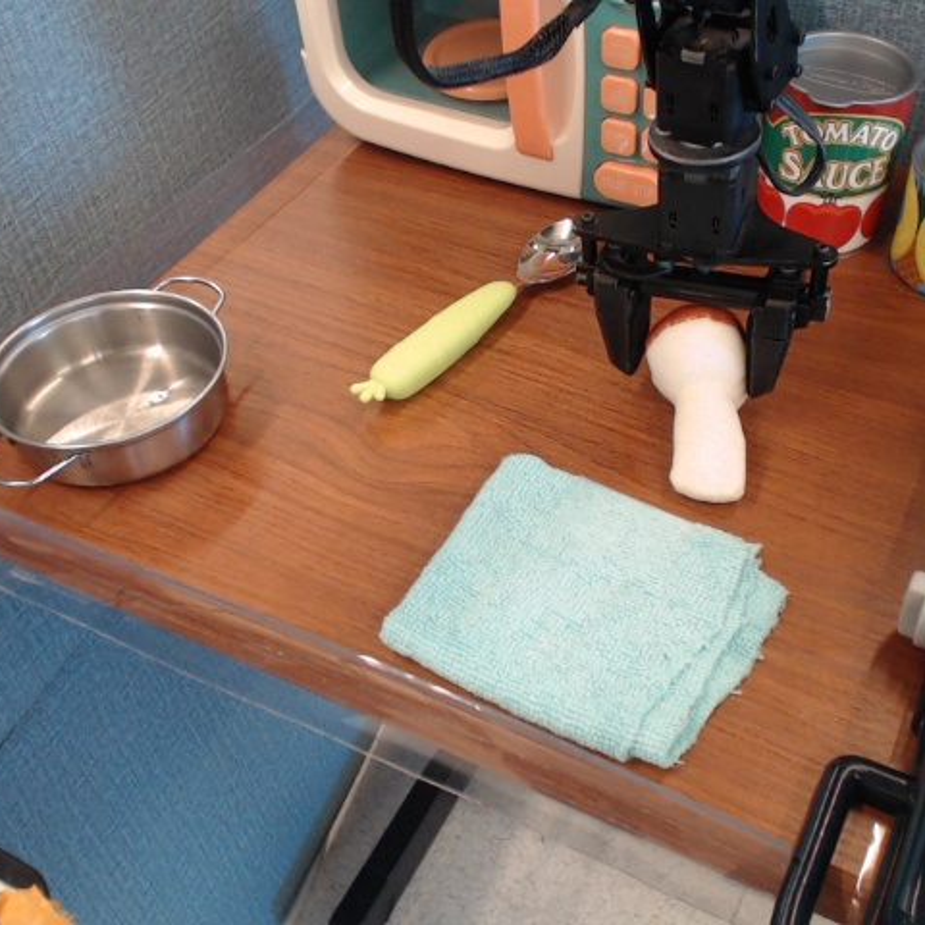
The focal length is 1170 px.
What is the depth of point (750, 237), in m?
0.445
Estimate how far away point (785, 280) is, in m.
0.443
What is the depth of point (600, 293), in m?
0.464
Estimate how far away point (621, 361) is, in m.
0.488
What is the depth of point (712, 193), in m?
0.418
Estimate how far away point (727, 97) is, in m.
0.388
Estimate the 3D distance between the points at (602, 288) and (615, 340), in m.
0.027
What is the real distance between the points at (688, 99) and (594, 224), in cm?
7.4
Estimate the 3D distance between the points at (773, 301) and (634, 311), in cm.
6.1
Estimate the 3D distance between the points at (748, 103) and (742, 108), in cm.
0.4
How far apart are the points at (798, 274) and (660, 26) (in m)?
0.106
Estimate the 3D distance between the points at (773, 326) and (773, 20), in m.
0.116
